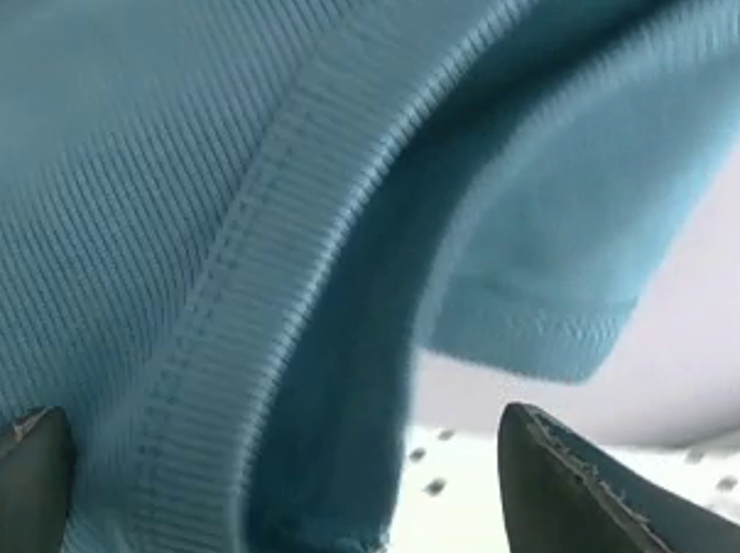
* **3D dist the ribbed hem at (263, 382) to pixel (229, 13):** 56 millimetres
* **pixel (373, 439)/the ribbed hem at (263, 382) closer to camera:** the ribbed hem at (263, 382)
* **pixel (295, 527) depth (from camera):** 161 millimetres
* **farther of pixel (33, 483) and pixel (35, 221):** pixel (35, 221)
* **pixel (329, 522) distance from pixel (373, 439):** 16 millimetres
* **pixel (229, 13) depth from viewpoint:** 144 millimetres
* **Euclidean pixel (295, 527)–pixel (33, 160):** 75 millimetres
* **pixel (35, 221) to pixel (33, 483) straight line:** 43 millimetres
